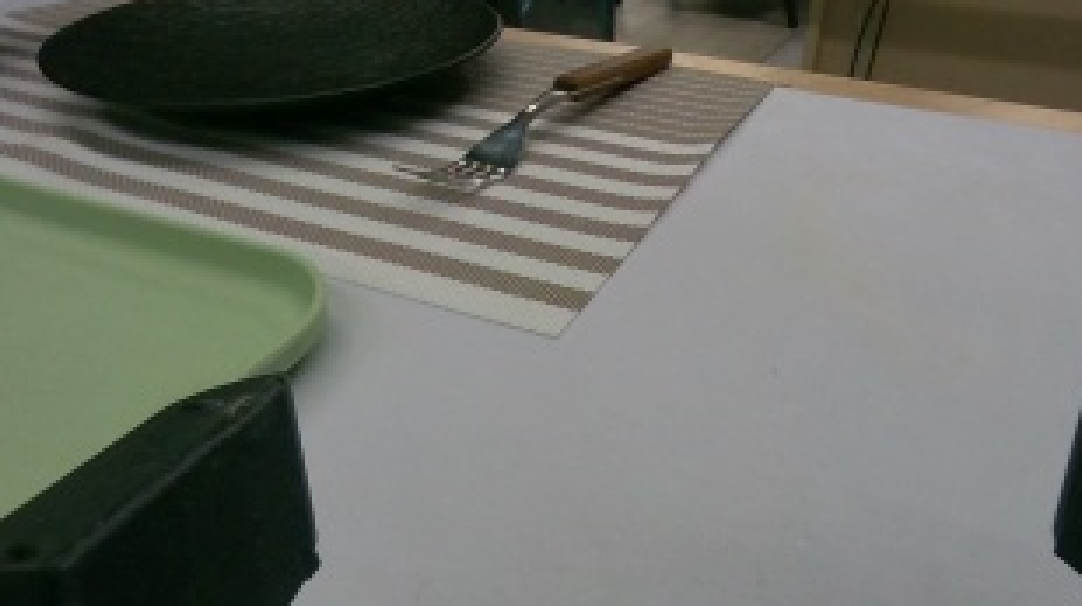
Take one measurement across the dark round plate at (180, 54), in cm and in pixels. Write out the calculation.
Actual size ≈ 19.7 cm
Opposite edges: (40, 52), (481, 52)
Apparent size = 481 − 40 = 441 px
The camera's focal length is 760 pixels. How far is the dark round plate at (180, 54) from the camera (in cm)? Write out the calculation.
Depth = focal length × actual size ÷ apparent size = 760 × 19.7 ÷ 441 = 34.0 cm
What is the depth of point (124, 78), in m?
0.343
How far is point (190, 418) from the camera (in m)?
0.075
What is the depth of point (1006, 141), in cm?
33.7
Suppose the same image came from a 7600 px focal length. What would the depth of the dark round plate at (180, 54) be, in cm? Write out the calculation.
Depth = focal length × actual size ÷ apparent size = 7600 × 19.7 ÷ 441 = 339.5 cm
